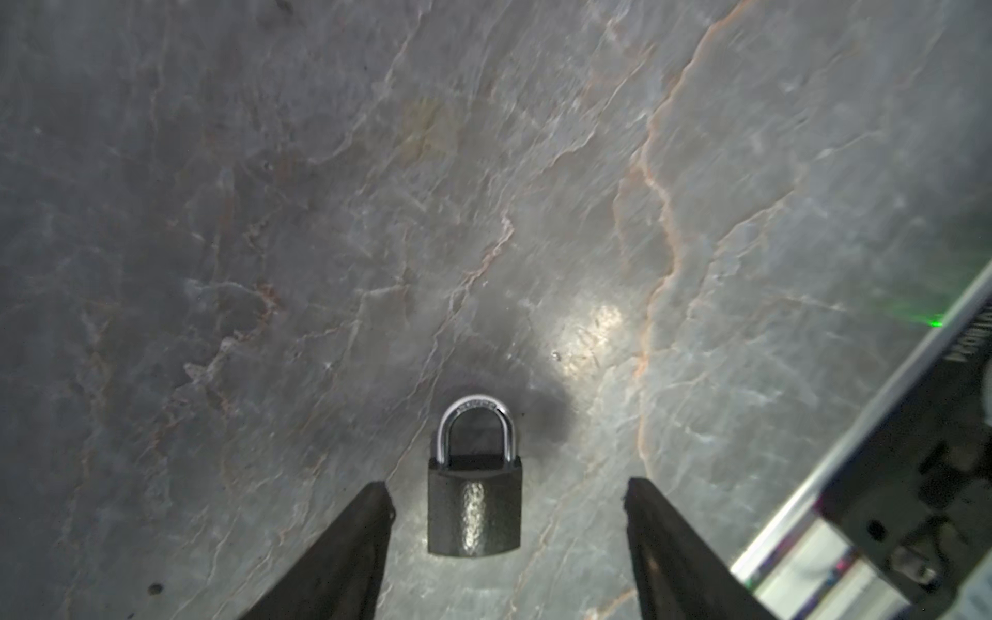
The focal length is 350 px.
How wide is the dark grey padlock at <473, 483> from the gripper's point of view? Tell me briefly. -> To fit around the dark grey padlock at <473, 483>, the fingers should spread 3.1 centimetres.
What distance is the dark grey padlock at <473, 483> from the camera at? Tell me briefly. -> The range from the camera to the dark grey padlock at <473, 483> is 11.3 centimetres.
